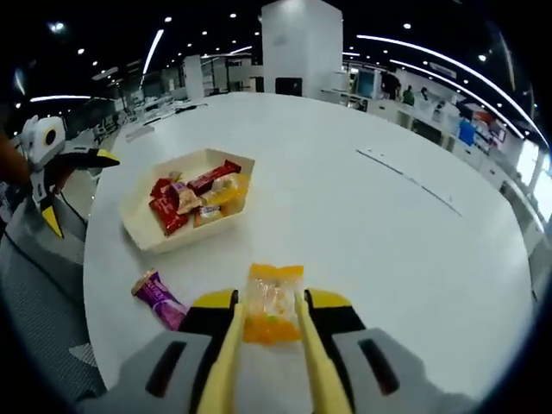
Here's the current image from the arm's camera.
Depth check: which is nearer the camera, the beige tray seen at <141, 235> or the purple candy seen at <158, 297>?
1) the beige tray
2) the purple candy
2)
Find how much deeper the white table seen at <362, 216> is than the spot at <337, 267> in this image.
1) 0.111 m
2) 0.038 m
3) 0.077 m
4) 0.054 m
4)
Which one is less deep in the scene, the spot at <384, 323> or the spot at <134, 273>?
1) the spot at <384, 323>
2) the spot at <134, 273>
1)
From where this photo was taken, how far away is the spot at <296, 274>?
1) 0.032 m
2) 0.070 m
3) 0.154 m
3)
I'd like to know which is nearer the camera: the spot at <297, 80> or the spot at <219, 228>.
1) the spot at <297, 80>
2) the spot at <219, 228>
2)
